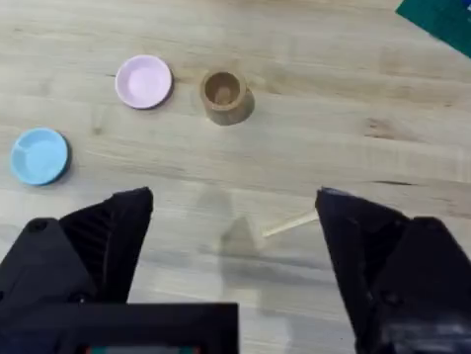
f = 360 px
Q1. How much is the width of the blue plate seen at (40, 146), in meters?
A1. ~0.079 m

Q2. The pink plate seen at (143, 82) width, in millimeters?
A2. ~79 mm

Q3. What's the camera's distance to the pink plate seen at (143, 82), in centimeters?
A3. ~50.7 cm

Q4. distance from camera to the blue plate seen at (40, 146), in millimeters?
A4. ~499 mm

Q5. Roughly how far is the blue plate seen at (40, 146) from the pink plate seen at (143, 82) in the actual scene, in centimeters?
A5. ~16.7 cm

